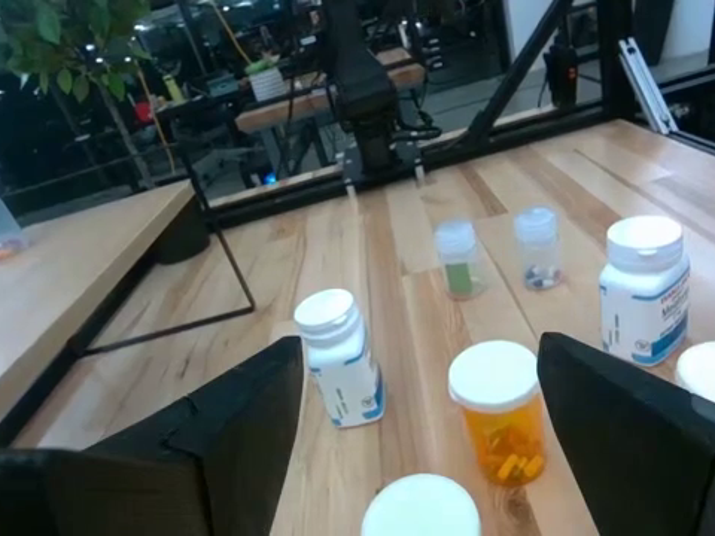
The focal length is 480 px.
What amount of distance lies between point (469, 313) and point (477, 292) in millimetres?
30

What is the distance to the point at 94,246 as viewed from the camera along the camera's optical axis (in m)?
0.339

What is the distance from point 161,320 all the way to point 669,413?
55.2cm

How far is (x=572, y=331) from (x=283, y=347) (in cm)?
29.3

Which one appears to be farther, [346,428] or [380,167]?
[380,167]

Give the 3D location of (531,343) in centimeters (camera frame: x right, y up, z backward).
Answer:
(12.5, -5.4, -34.0)

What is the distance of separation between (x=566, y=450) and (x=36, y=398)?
1.732 ft

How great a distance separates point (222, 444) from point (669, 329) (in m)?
0.297

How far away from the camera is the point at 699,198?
440 mm

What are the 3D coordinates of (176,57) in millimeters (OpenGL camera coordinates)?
(-1122, 1310, -3039)

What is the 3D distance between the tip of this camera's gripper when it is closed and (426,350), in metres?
0.265

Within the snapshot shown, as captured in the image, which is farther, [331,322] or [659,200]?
[659,200]

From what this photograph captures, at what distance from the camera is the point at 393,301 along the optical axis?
442 mm

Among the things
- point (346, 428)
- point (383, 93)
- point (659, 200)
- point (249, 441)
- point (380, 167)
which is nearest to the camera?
point (249, 441)

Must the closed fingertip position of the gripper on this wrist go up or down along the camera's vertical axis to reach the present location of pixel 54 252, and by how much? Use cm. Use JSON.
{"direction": "up", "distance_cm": 3.2}

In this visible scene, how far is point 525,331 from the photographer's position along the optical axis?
353mm

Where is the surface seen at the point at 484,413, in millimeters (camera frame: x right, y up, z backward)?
(60, -68, -223)

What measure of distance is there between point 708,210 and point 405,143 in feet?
1.408

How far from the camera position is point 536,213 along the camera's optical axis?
14.81 inches

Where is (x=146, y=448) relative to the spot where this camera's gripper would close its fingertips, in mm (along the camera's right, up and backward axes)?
(-40, -2, 49)

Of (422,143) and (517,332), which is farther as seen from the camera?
(422,143)

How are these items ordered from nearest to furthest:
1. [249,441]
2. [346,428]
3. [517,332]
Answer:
[249,441] < [346,428] < [517,332]

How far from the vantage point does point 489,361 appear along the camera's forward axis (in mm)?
239

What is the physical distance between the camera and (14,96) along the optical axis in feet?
10.167

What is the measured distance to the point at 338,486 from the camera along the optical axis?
28.3 centimetres

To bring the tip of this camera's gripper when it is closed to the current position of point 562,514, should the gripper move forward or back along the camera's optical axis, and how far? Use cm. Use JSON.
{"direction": "forward", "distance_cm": 11.9}

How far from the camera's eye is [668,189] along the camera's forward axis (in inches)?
18.54
